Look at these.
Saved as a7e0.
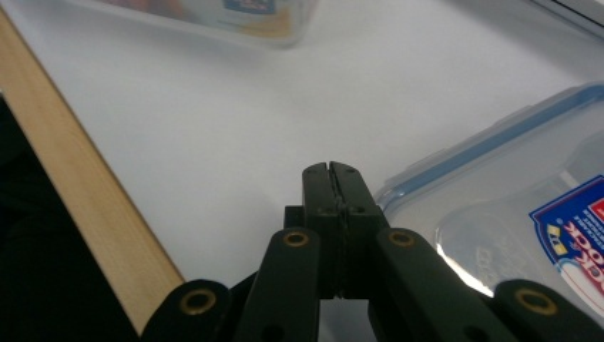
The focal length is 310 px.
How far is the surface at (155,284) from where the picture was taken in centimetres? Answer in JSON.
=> {"value_cm": 14}
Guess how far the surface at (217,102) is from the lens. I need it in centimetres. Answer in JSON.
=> {"value_cm": 18}
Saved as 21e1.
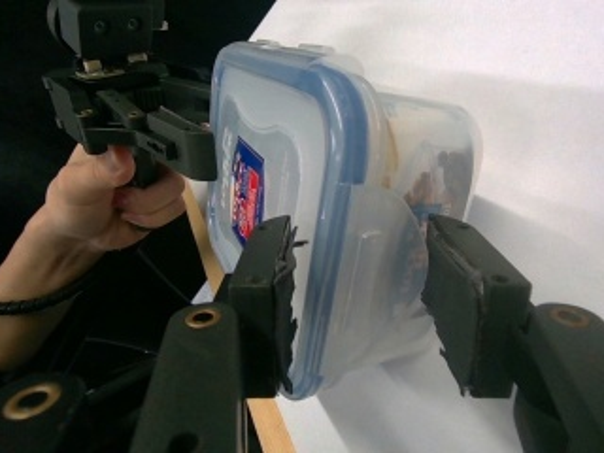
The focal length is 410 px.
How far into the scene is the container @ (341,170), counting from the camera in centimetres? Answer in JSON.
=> {"value_cm": 8}
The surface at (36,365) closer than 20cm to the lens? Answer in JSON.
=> {"value": false}
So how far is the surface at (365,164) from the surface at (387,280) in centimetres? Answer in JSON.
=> {"value_cm": 3}
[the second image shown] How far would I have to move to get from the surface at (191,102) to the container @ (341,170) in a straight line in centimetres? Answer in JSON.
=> {"value_cm": 18}
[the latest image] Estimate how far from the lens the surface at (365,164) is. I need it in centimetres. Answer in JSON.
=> {"value_cm": 8}
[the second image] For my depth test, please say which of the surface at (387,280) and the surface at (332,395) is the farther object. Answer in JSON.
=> {"value": "surface at (332,395)"}
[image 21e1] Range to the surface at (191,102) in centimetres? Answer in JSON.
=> {"value_cm": 23}
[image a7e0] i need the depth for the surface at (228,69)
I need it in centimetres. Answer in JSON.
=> {"value_cm": 19}
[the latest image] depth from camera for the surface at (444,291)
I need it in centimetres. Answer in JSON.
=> {"value_cm": 8}
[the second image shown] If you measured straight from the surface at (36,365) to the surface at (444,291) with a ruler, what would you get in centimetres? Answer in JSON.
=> {"value_cm": 42}
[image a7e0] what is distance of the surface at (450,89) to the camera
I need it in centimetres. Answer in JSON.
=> {"value_cm": 18}
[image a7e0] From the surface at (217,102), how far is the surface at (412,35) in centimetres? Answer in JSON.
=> {"value_cm": 13}
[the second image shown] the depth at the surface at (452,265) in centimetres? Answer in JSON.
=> {"value_cm": 8}
